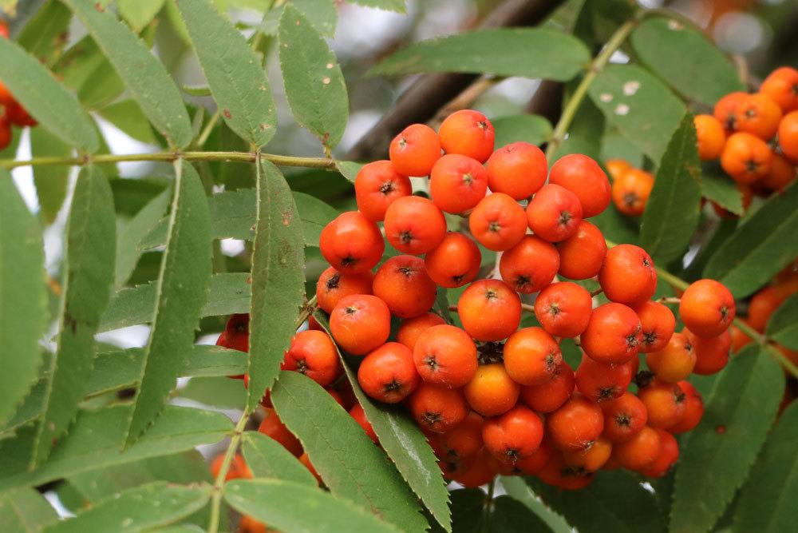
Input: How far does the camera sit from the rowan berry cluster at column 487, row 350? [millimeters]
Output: Somewhere near 210 millimeters.
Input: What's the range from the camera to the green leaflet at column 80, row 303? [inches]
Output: Around 7 inches.
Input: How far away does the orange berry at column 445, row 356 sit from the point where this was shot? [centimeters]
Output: It's 20 centimeters away.
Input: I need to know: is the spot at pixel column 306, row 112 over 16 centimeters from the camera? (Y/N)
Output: Y
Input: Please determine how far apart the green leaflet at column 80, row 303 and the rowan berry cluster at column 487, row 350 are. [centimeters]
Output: Roughly 7 centimeters.
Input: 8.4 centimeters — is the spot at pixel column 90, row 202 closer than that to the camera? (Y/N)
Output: N
